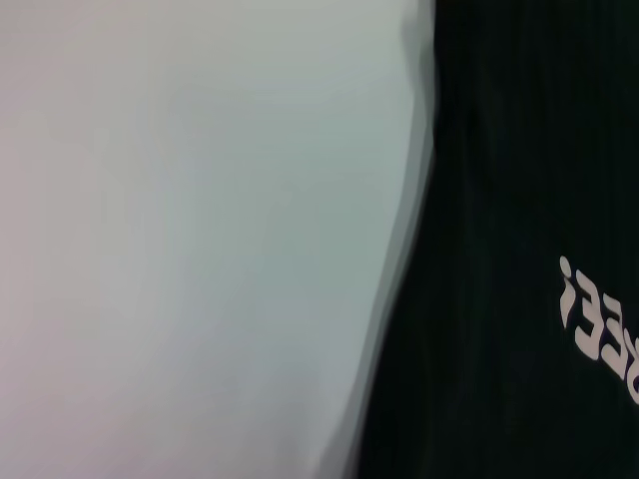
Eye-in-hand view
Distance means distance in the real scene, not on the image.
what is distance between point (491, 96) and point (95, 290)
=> 23.3 centimetres
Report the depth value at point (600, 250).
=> 42.3 centimetres
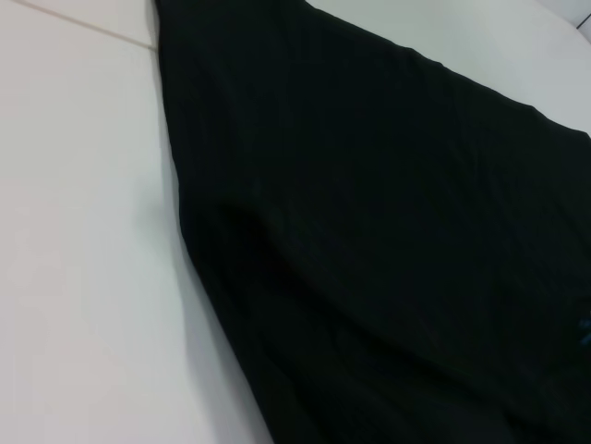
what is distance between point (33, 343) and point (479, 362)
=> 21.3 centimetres
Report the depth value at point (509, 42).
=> 74.7 centimetres
